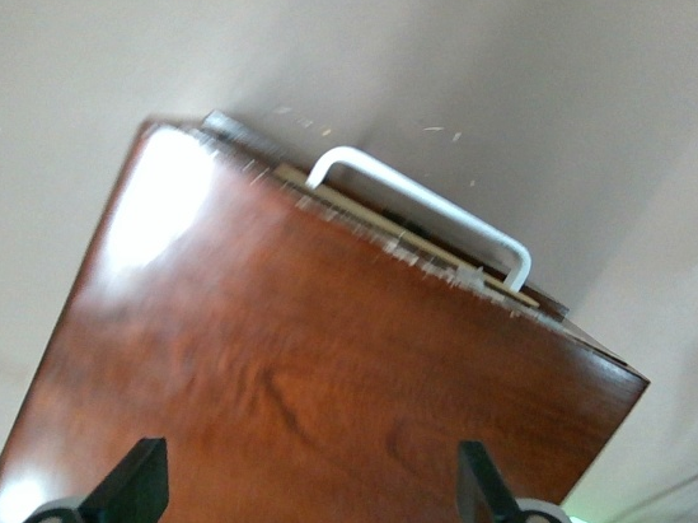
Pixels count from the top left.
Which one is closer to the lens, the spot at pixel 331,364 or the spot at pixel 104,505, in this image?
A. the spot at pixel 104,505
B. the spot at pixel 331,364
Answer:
A
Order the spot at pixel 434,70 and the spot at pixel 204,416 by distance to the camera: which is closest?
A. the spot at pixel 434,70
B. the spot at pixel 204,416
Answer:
B
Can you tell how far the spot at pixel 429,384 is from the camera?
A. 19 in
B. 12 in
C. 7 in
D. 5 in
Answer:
B
